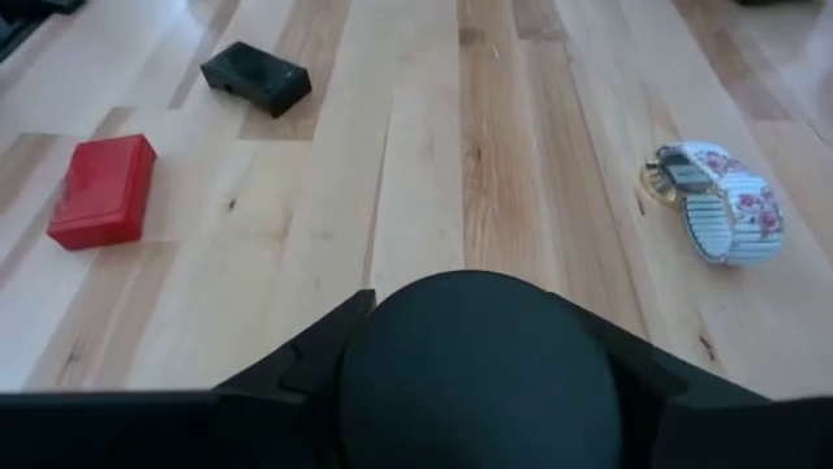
The straight-line distance between the gripper tips and the red block at (x=102, y=202) is 19 centimeters.
Moving straight along its axis, the tool tip reaches the level of the black block at (x=244, y=71) after 19 centimeters.
Lining up the fingers on the wristwatch means moving them 12 centimeters to the right and 1 centimeter up.
